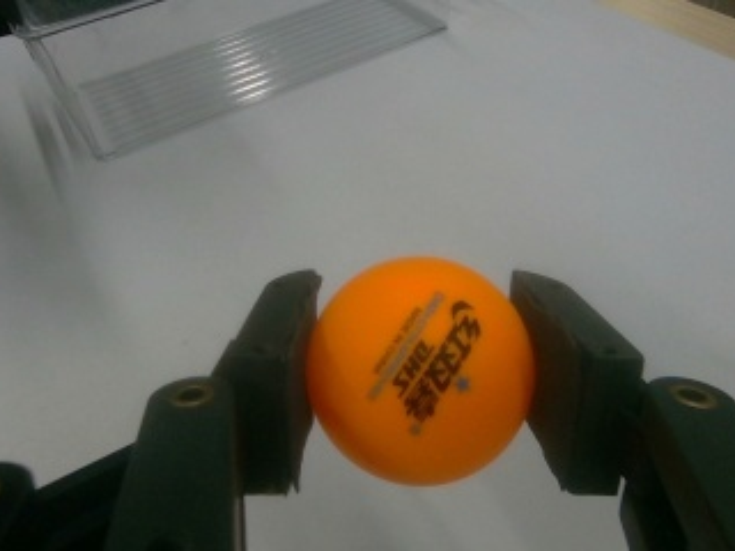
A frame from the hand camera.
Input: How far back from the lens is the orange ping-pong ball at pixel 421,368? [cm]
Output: around 7.5 centimetres
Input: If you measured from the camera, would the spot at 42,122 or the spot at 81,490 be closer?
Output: the spot at 81,490
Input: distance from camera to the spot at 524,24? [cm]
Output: around 35.5 centimetres
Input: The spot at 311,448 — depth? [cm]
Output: around 17.6 centimetres
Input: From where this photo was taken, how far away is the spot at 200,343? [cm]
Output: around 20.5 centimetres
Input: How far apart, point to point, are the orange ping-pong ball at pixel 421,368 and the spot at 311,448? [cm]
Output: around 11.5 centimetres
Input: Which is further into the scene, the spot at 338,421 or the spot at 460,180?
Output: the spot at 460,180
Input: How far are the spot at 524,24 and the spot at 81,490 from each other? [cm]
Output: around 38.9 centimetres
